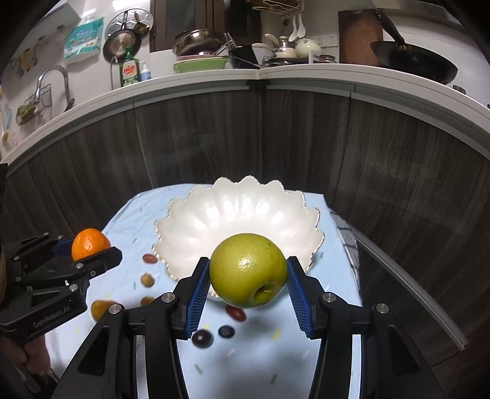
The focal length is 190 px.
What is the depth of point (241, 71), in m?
0.502
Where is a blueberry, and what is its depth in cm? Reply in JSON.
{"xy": [227, 331], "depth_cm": 21.3}
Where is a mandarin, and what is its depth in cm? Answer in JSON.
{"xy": [90, 242], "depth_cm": 12.0}
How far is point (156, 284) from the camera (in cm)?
28.2
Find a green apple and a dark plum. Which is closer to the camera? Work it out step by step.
Green apple: at (248, 270), depth ~ 9.4 cm
Dark plum: at (202, 338), depth ~ 19.6 cm
Depths: 9.4 < 19.6
Answer: green apple
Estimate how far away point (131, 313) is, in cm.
6.5
